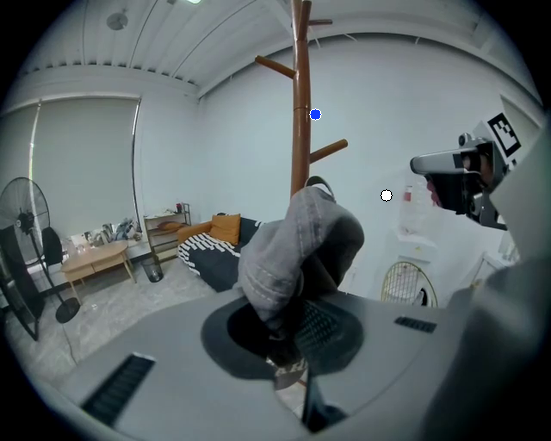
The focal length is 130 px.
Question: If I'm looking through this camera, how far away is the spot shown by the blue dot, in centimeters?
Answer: I'd estimate 94.5 centimeters.

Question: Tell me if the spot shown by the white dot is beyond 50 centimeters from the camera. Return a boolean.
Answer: true

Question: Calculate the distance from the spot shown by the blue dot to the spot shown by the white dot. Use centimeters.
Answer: That's roughly 90.8 centimeters.

